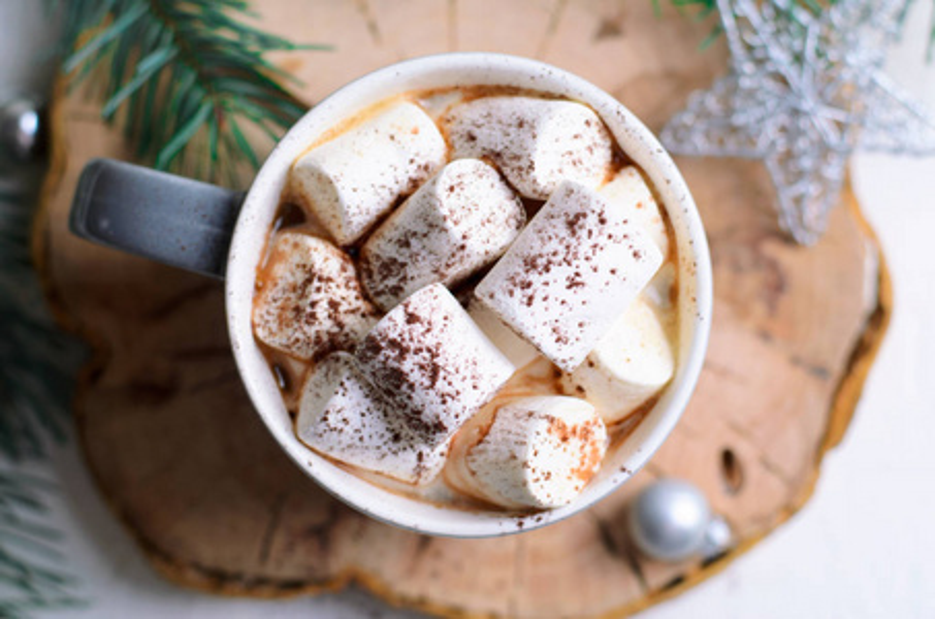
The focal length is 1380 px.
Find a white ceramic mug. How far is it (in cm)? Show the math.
Pixel: (259, 209)
Endpoints: (79, 203), (704, 327)
Size in pixels = √((704 − 79)² + (327 − 203)²) = 637 px
True size ≈ 12.4 cm
Depth = focal length × true size ÷ size in pixels = 1380 × 12.4 ÷ 637 = 26.9 cm
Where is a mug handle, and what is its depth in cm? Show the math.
Pixel: (155, 215)
Endpoints: (75, 192), (230, 236)
Size in pixels = √((230 − 75)² + (236 − 192)²) = 161 px
True size ≈ 3.1 cm
Depth = focal length × true size ÷ size in pixels = 1380 × 3.1 ÷ 161 = 26.6 cm
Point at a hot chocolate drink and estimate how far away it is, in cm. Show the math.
Pixel: (469, 298)
Endpoints: (403, 100), (539, 508)
Size in pixels = √((539 − 403)² + (508 − 100)²) = 430 px
True size ≈ 8.2 cm
Depth = focal length × true size ÷ size in pixels = 1380 × 8.2 ÷ 430 = 26.3 cm
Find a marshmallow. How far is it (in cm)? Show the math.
Pixel: (570, 275)
Endpoints: (521, 335), (622, 213)
Size in pixels = √((622 − 521)² + (335 − 213)²) = 158 px
True size ≈ 2.9 cm
Depth = focal length × true size ÷ size in pixels = 1380 × 2.9 ÷ 158 = 25.3 cm
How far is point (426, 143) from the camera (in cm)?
26.4
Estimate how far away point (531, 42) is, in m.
0.319
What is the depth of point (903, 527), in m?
0.366
